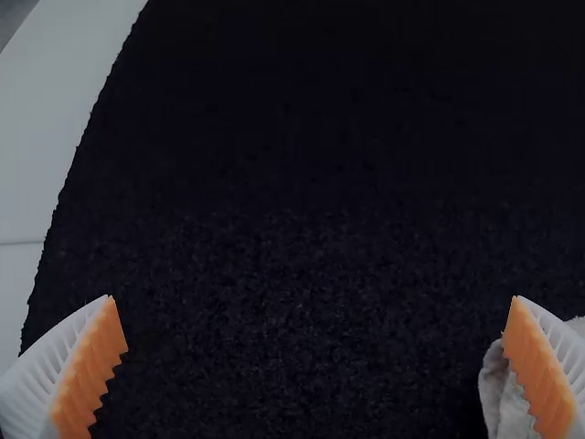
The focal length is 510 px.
| point [186, 62] distance to camera (metres) | 0.346 |
| lens-to-point [186, 106] distance (metres) | 0.316 |
| real distance point [186, 106] to point [211, 310] (metres) | 0.151 |
